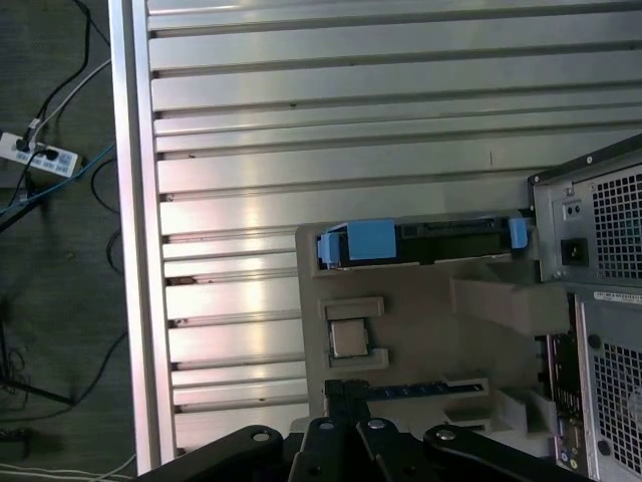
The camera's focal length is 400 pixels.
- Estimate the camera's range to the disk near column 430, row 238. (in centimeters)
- The distance between the lens and the disk near column 430, row 238 is 22.5 cm.
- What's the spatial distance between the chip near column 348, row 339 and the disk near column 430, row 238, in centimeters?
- Between the chip near column 348, row 339 and the disk near column 430, row 238, the distance is 16.5 cm.
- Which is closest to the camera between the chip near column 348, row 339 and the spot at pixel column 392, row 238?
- Of the chip near column 348, row 339 and the spot at pixel column 392, row 238, the lower depth value goes to the spot at pixel column 392, row 238.
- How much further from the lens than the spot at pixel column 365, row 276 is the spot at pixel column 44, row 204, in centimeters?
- In this image, the spot at pixel column 44, row 204 is behind the spot at pixel column 365, row 276 by roughly 82.2 cm.
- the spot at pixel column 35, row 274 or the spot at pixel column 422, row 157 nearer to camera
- Of the spot at pixel column 35, row 274 and the spot at pixel column 422, row 157, the lower depth value goes to the spot at pixel column 422, row 157.
